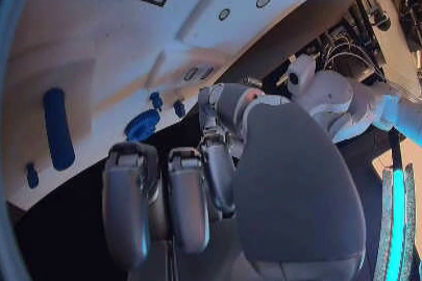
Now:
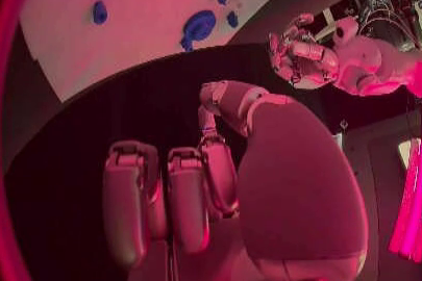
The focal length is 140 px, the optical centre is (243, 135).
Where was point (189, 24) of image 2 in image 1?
[129, 129]
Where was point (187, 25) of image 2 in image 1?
[127, 130]
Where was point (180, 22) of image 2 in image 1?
[120, 129]
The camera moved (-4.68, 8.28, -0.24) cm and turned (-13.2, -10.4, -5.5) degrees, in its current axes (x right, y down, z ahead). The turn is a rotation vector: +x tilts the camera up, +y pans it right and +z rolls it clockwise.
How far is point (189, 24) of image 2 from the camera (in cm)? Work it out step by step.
In image 1: (129, 129)
Lens distortion: too large to triangulate
Depth ≈ 19.3 cm
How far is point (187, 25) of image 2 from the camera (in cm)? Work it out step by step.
In image 1: (127, 130)
Lens distortion: too large to triangulate
Depth ≈ 19.5 cm
